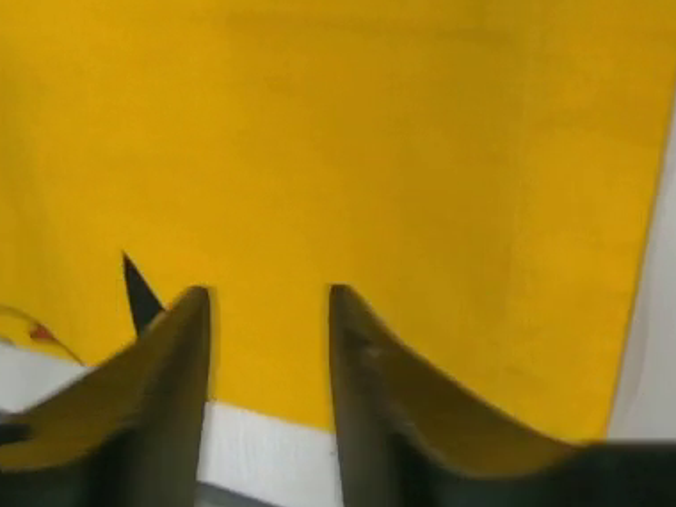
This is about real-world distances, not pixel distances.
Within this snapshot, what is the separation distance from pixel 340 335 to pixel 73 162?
232mm

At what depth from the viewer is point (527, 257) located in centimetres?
25.9

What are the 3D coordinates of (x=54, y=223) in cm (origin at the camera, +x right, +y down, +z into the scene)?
(-13.9, -1.5, 33.2)

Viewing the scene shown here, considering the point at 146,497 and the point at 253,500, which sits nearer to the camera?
the point at 146,497

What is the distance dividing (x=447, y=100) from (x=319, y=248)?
0.082 metres

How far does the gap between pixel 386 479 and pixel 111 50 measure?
0.825ft

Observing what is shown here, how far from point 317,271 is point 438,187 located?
0.065 metres

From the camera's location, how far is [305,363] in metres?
0.320

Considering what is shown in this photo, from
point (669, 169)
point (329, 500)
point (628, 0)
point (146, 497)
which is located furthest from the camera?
point (329, 500)

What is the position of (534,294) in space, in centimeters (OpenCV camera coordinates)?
(7.2, 1.5, 26.5)

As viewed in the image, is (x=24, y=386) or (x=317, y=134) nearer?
(x=317, y=134)

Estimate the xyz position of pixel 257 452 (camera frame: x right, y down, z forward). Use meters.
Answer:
(-0.042, 0.101, 0.363)

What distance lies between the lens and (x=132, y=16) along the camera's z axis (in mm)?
264

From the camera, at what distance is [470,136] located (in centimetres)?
24.5

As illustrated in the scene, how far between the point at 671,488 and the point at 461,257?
9.25 inches

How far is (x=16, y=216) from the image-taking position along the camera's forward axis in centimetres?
33.9

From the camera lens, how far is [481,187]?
0.828ft

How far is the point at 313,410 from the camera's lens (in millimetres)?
332

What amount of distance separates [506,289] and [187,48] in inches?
6.00

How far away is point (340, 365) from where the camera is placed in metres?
0.115

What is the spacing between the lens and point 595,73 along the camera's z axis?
22.2cm

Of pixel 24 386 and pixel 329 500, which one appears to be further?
pixel 24 386

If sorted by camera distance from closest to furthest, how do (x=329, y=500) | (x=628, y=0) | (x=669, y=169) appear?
(x=628, y=0) < (x=669, y=169) < (x=329, y=500)
